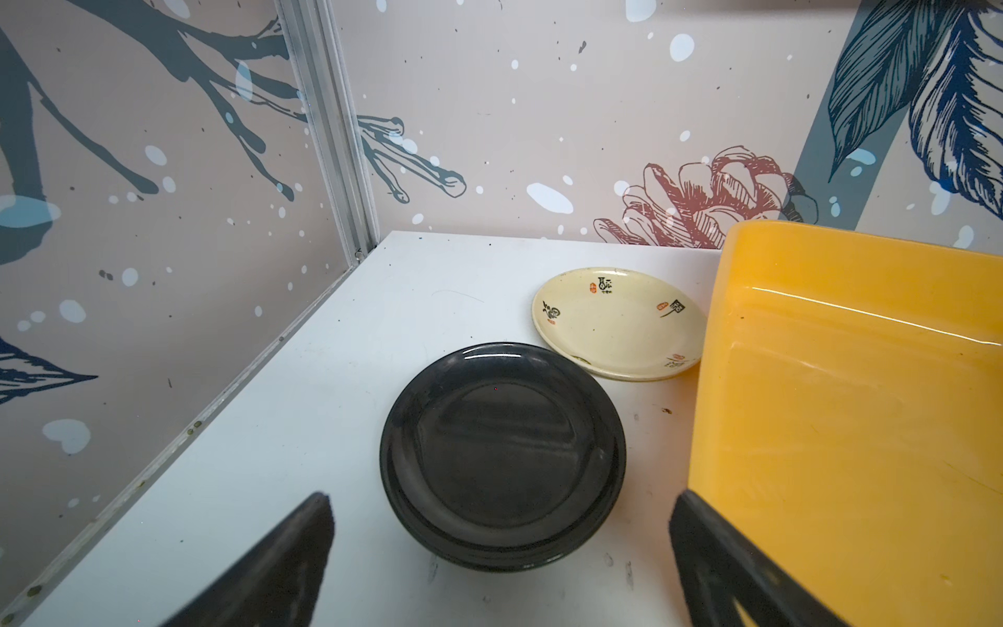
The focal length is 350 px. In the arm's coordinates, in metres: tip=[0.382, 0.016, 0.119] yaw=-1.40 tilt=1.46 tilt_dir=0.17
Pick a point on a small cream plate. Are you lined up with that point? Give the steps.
Small cream plate: pixel (618, 323)
Where the gripper would land if lowered vertically: below the image
Gap right in the image ≈ 0.113 m
Gap up in the image ≈ 0.214 m
Image right, in the arm's axes = (cos(yaw), sin(yaw)) = (cos(-1.40), sin(-1.40)) = (0.170, -0.985)
Image up, in the arm's axes = (-sin(yaw), cos(yaw)) = (0.985, 0.170)
Move = gap right × image right + gap up × image up = 0.113 × (0.170, -0.985) + 0.214 × (0.985, 0.170) = (0.230, -0.075) m
New position = tip + move = (0.382, 0.016) + (0.230, -0.075) = (0.612, -0.059) m
Distance to move = √(0.230² + (-0.075)²) = 0.242 m
Lined up (within 0.02 m)? 0.242 ≥ 0.02, so no
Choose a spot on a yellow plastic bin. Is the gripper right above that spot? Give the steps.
Yellow plastic bin: pixel (847, 406)
Where the gripper would land if lowered vertically: below the image
Gap right in the image ≈ 0.240 m
Gap up in the image ≈ 0.112 m
Image right, in the arm's axes = (cos(yaw), sin(yaw)) = (cos(-1.40), sin(-1.40)) = (0.170, -0.985)
Image up, in the arm's axes = (-sin(yaw), cos(yaw)) = (0.985, 0.170)
Move = gap right × image right + gap up × image up = 0.240 × (0.170, -0.985) + 0.112 × (0.985, 0.170) = (0.151, -0.217) m
New position = tip + move = (0.382, 0.016) + (0.151, -0.217) = (0.533, -0.201) m
Distance to move = √(0.151² + (-0.217)²) = 0.264 m
Lined up (within 0.02 m)? 0.264 ≥ 0.02, so no
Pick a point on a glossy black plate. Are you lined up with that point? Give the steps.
Glossy black plate: pixel (502, 456)
Where the gripper would land if lowered vertically: below the image
Gap right in the image ≈ 0.003 m
Gap up in the image ≈ 0.088 m
Image right, in the arm's axes = (cos(yaw), sin(yaw)) = (cos(-1.40), sin(-1.40)) = (0.170, -0.985)
Image up, in the arm's axes = (-sin(yaw), cos(yaw)) = (0.985, 0.170)
Move = gap right × image right + gap up × image up = 0.003 × (0.170, -0.985) + 0.088 × (0.985, 0.170) = (0.087, 0.012) m
New position = tip + move = (0.382, 0.016) + (0.087, 0.012) = (0.469, 0.028) m
Distance to move = √(0.087² + 0.012²) = 0.088 m
Lined up (within 0.02 m)? 0.088 ≥ 0.02, so no
